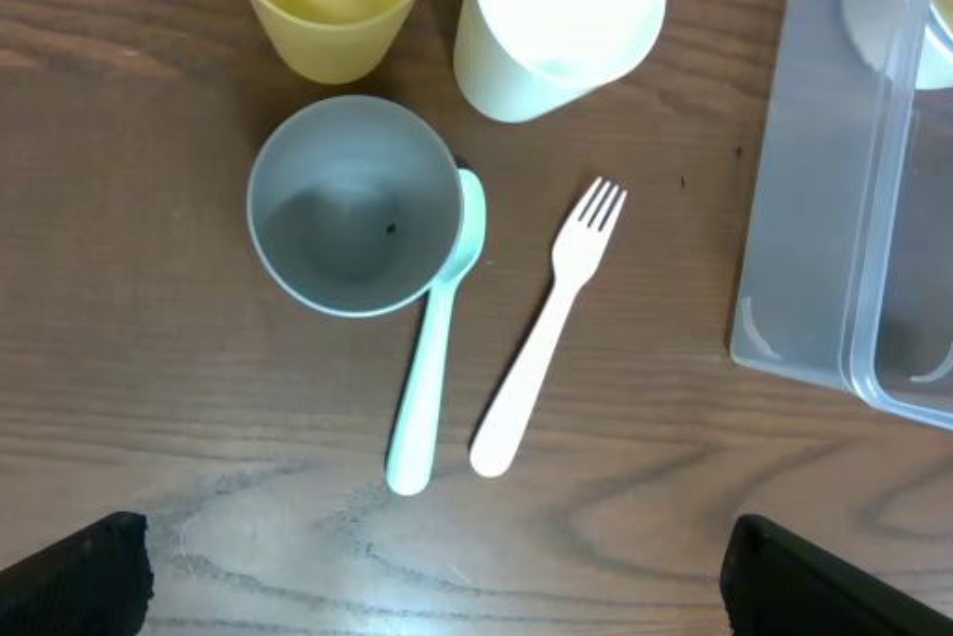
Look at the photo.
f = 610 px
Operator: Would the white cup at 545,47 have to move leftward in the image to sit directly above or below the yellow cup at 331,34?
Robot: yes
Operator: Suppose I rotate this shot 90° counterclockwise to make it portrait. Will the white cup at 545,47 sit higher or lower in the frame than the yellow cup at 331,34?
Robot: higher
